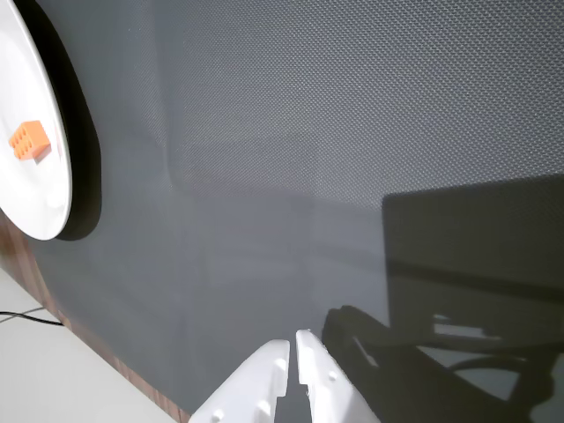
Input: I need to know which of the point at (147, 208) and the point at (426, 31) is farther from the camera.
Output: The point at (147, 208)
Input: I need to know which of the point at (369, 219) and the point at (204, 351) is farther from the camera.
Output: The point at (204, 351)
Input: I need to know which of the point at (278, 201) and the point at (421, 212) is farther from the camera.
Output: The point at (278, 201)
Input: From the viewpoint of this shot, is the point at (423, 278) under 18 cm away?
Output: Yes
